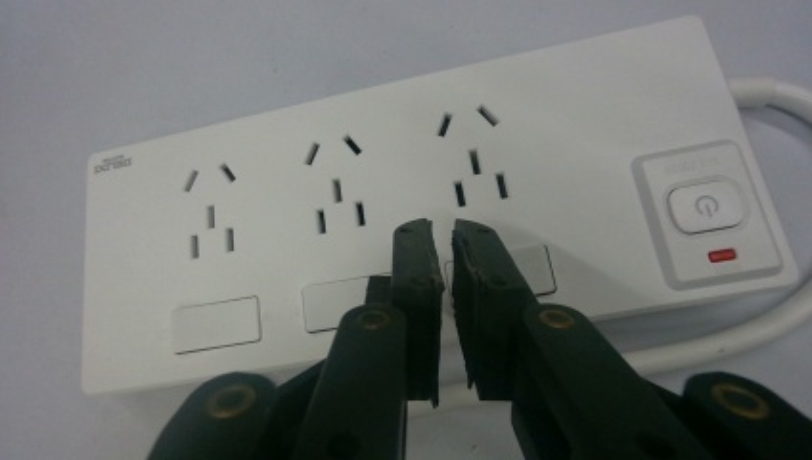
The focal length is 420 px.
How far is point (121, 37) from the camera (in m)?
0.19
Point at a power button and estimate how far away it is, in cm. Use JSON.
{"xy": [705, 206], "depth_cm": 11.2}
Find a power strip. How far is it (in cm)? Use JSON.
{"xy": [571, 144], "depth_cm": 12.4}
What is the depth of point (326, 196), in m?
0.13
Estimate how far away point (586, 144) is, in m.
0.12
